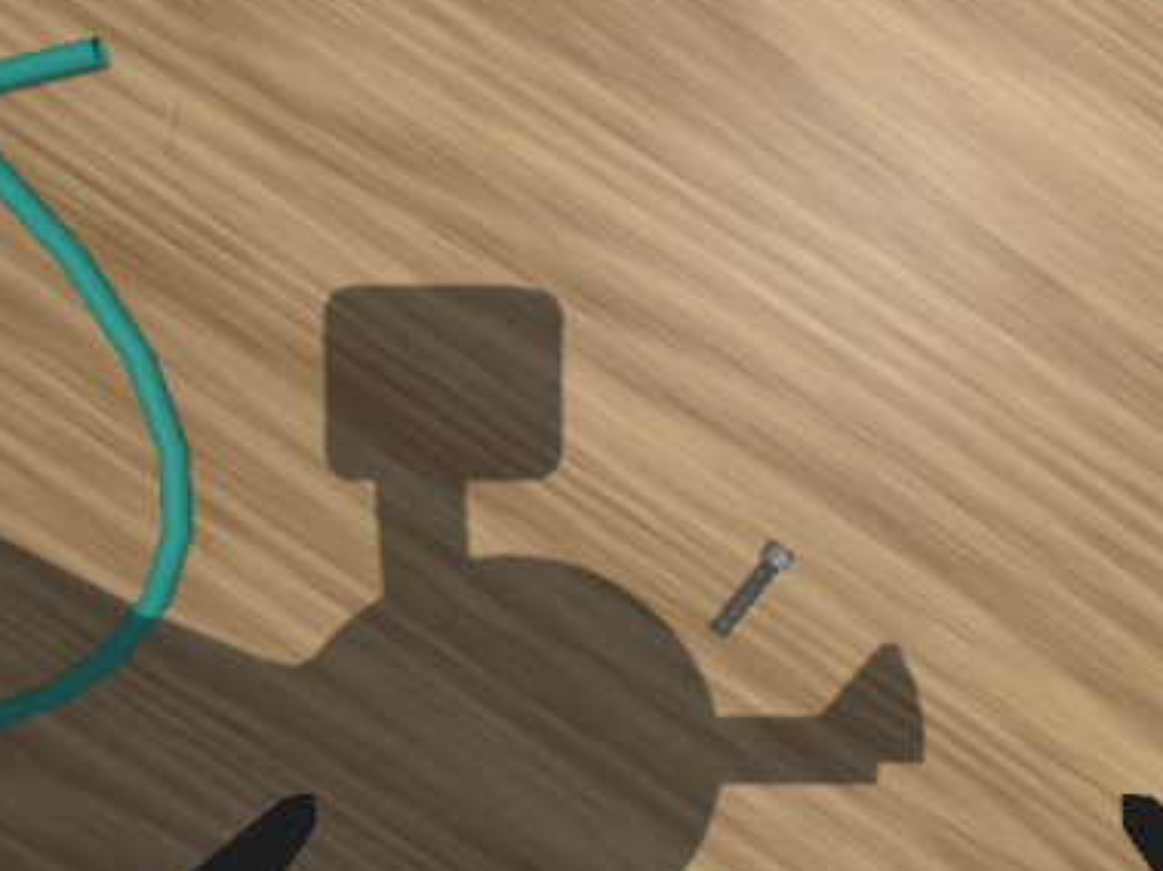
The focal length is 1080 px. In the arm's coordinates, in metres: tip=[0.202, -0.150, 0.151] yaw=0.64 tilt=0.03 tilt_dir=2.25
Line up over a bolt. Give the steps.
Bolt: pixel (752, 589)
Where the gripper would land: (716, 581)
Gap right in the image ≈ 0.007 m
Gap up in the image ≈ 0.000 m
Image right, in the arm's axes = (cos(yaw), sin(yaw)) = (cos(0.64), sin(0.64)) = (0.802, 0.597)
Image up, in the arm's axes = (-sin(yaw), cos(yaw)) = (-0.597, 0.802)
Move = gap right · image right + gap up · image up = 0.007 · (0.802, 0.597) + 0.000 · (-0.597, 0.802) = (0.006, 0.004) m
Goal = tip + move = (0.202, -0.150) + (0.006, 0.004) = (0.208, -0.146) m
Length of the move = √(0.006² + 0.004²) = 0.007 m
Lined up already (within 0.02 m)? 0.007 < 0.02, so yes
